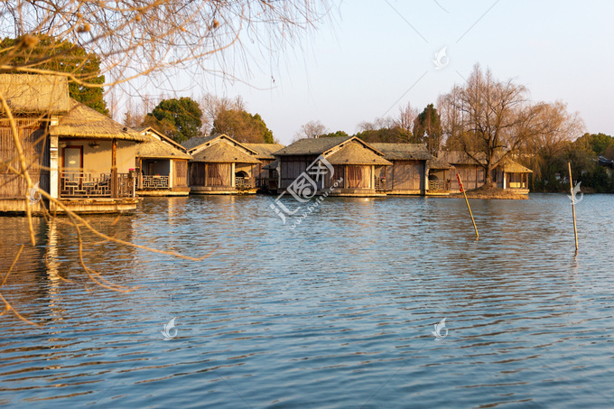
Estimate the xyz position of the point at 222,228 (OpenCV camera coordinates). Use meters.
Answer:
(-3.27, 0.94, 24.17)

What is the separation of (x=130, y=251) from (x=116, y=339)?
917cm

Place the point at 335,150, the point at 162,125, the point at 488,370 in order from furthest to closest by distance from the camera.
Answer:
the point at 162,125 → the point at 335,150 → the point at 488,370

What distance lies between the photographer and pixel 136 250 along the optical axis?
17209 millimetres

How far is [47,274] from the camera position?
1293 centimetres

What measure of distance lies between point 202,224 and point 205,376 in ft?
62.7

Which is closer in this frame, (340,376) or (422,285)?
(340,376)

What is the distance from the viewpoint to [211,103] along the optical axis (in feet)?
15.3

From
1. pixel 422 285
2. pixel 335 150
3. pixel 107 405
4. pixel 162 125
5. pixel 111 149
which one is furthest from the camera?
pixel 162 125

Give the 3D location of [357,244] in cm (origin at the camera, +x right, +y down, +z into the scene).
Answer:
(162, 129, 2023)

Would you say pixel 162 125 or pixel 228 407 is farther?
pixel 162 125

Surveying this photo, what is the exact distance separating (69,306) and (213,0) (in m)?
7.46

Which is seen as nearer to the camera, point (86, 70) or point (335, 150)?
point (86, 70)

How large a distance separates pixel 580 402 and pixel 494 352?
1.70m

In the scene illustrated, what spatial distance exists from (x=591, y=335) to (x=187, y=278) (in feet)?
25.4

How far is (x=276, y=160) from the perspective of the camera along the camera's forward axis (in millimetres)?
65105

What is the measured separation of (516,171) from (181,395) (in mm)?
68011

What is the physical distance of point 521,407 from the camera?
6.40 m

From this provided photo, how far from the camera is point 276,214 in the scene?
33452 millimetres

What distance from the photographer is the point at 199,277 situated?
43.4ft

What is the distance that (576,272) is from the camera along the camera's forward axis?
49.6ft

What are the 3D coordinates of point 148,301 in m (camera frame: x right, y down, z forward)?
(-2.73, 1.66, 10.77)

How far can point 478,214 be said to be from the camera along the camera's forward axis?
1480 inches
